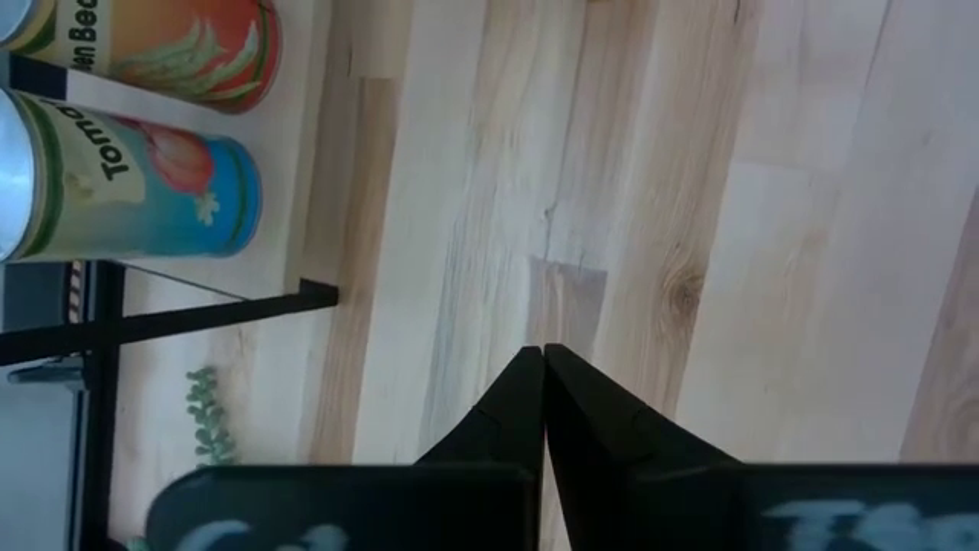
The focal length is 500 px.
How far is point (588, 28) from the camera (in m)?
0.239
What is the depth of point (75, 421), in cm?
37.3
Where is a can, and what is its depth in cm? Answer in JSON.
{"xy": [124, 189], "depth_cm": 19.7}
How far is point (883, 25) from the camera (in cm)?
19.6
